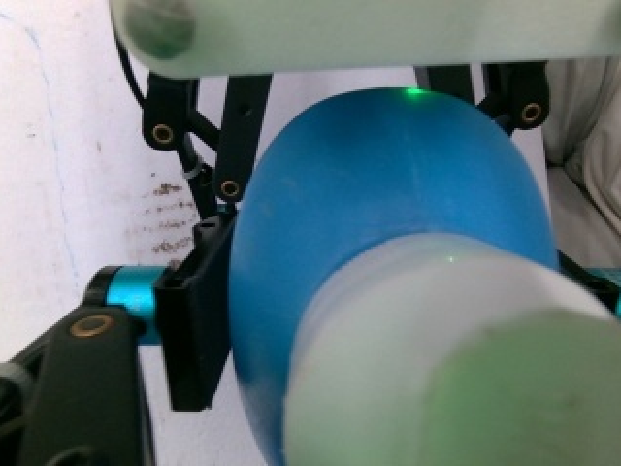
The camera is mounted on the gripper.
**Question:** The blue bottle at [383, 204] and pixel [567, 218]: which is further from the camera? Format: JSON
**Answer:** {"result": "pixel [567, 218]"}

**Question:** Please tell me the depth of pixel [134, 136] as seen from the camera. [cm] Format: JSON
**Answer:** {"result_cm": 25.8}

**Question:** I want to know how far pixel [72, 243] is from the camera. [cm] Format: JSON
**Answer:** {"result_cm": 25.8}

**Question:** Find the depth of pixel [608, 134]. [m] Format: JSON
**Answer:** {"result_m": 0.364}

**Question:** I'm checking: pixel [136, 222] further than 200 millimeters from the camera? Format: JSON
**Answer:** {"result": true}

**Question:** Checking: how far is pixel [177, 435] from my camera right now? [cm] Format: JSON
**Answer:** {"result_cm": 26.2}

